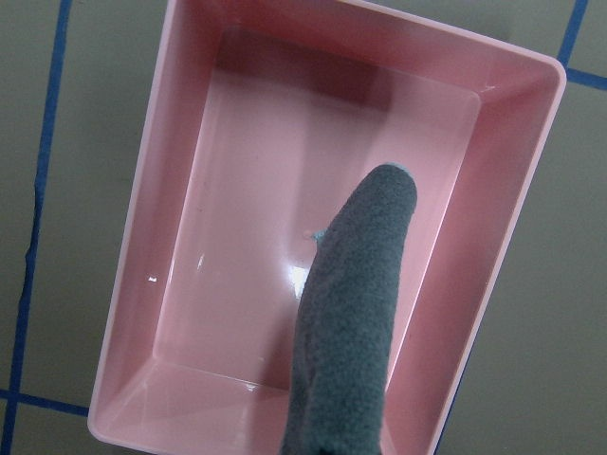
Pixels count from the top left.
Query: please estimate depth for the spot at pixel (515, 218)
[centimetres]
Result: 28.0 centimetres
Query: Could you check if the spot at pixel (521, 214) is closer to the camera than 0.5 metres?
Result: yes
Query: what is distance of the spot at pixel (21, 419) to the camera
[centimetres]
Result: 42.2 centimetres
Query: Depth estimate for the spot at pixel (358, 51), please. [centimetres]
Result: 34.1 centimetres
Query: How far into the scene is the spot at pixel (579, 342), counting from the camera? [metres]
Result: 0.411 metres
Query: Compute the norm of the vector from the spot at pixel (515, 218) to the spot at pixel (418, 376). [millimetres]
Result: 156 millimetres
